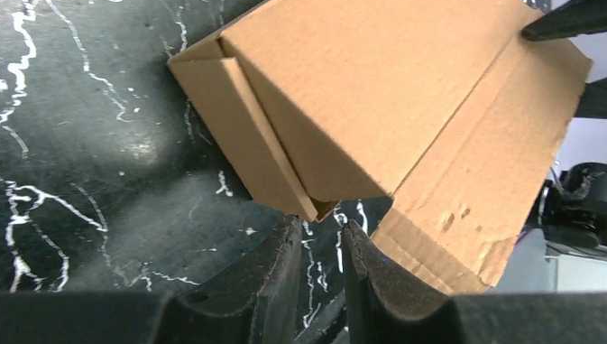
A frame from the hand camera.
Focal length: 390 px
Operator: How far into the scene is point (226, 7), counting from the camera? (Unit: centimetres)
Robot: 20.5 centimetres
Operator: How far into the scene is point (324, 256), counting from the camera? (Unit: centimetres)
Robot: 28.5 centimetres
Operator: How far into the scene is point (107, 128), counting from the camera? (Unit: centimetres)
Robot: 17.4 centimetres
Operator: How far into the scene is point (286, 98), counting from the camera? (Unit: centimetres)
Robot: 14.6 centimetres
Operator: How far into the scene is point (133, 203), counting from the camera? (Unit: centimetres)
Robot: 18.7 centimetres
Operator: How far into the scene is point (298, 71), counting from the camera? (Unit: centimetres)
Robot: 15.2 centimetres
